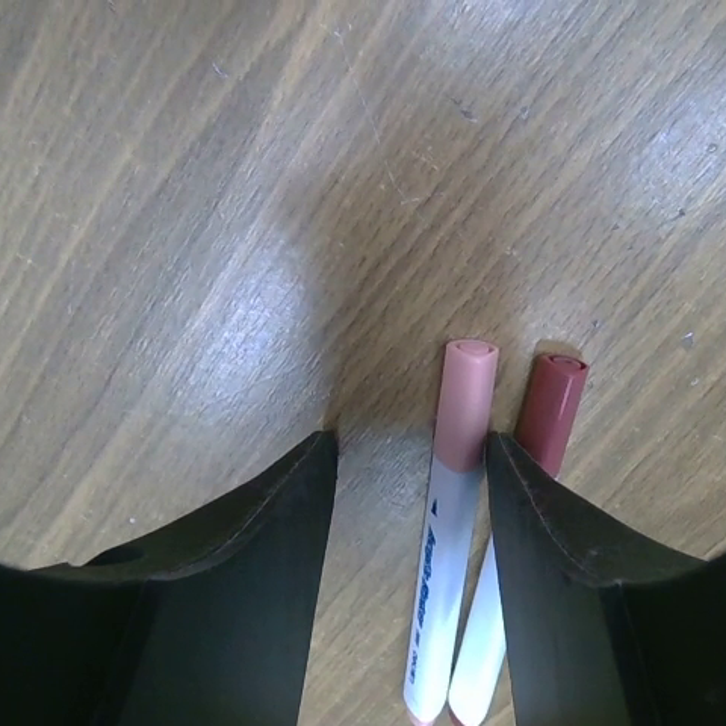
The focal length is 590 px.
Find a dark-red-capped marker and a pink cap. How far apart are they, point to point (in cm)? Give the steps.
Dark-red-capped marker: at (552, 409), depth: about 14.2 cm
Pink cap: at (465, 406), depth: about 14.1 cm
Gap in the image plane: about 2.1 cm
Depth gap = 14.2 - 14.1 = 0.1 cm
Total distance = sqrt(gap in the image plane^2 + depth gap^2) = sqrt(2.1^2 + 0.1^2) = 2.1 cm
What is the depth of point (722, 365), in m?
0.147
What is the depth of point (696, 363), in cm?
14.7
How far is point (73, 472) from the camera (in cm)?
15.4
